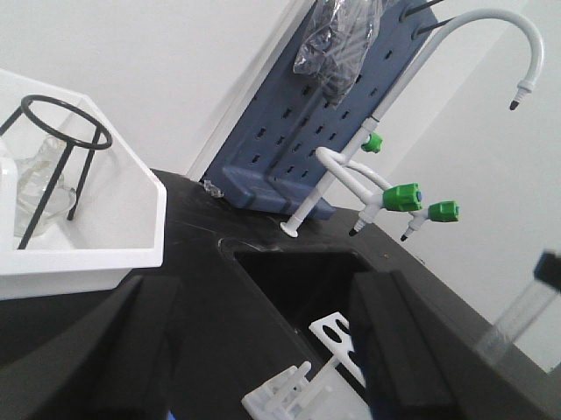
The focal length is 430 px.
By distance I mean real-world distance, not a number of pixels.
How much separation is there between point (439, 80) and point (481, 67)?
0.17 meters

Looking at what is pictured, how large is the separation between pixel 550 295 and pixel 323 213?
76.3 centimetres

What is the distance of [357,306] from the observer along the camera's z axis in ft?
0.34

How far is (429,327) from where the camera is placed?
0.09 m

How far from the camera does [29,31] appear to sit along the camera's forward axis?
1.623ft

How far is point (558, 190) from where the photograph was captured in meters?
1.19

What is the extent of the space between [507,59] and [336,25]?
2.860 feet

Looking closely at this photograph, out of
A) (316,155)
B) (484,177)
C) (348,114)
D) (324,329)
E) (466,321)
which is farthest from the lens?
(484,177)

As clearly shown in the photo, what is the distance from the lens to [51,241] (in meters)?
0.44

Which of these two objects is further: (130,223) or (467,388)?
(130,223)

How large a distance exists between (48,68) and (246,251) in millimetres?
385

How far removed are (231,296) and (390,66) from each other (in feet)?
2.24

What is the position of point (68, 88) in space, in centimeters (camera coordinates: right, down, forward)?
(-26.5, -13.5, 56.8)

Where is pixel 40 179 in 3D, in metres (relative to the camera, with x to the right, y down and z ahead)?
(-0.201, -0.010, 0.379)

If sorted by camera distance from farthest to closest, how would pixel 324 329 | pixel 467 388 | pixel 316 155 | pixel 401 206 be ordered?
pixel 316 155, pixel 401 206, pixel 324 329, pixel 467 388

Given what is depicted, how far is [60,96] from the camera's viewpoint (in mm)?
493

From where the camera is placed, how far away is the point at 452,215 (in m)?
0.81

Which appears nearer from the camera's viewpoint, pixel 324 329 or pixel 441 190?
pixel 324 329

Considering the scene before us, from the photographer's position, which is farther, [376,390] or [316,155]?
[316,155]

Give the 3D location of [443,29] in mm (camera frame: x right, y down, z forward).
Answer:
(304, -287, 764)

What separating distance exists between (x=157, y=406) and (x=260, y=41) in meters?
0.71

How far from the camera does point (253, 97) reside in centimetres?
78.1

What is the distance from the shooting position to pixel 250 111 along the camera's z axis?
2.586 feet
